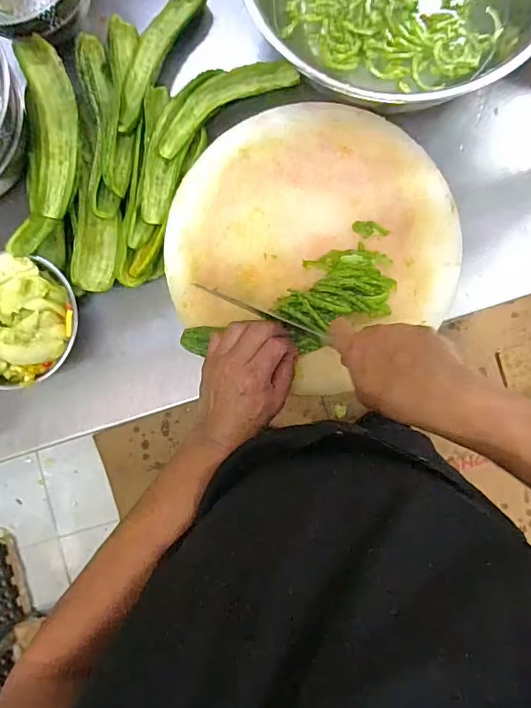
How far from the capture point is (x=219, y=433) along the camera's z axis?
485mm

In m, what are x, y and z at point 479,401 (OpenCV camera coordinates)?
(0.171, 0.038, 0.371)

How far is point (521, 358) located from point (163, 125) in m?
1.366

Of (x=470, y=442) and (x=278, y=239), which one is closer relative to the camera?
(x=470, y=442)

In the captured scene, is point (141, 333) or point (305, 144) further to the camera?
point (141, 333)

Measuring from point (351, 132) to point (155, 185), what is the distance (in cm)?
25.9

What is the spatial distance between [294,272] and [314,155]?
0.485 feet

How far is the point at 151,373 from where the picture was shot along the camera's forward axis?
2.148 feet

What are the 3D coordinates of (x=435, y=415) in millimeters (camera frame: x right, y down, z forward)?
(139, 50, 380)

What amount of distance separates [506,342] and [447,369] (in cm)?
127.9

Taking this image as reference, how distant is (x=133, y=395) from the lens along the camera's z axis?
657mm

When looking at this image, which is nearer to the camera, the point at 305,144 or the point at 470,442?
the point at 470,442

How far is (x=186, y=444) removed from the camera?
0.501m

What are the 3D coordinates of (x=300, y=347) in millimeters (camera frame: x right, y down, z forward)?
(41, -8, 547)

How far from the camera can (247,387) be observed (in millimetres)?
478

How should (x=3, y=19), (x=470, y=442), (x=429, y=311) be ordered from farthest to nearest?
(x=3, y=19) > (x=429, y=311) > (x=470, y=442)

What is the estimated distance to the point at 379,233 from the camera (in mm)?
561

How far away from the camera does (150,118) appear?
608mm

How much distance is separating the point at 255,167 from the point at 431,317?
0.931ft

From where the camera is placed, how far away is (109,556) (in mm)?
433

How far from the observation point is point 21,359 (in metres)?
0.573

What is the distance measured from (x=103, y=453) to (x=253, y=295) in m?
1.209

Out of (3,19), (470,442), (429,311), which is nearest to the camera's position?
(470,442)
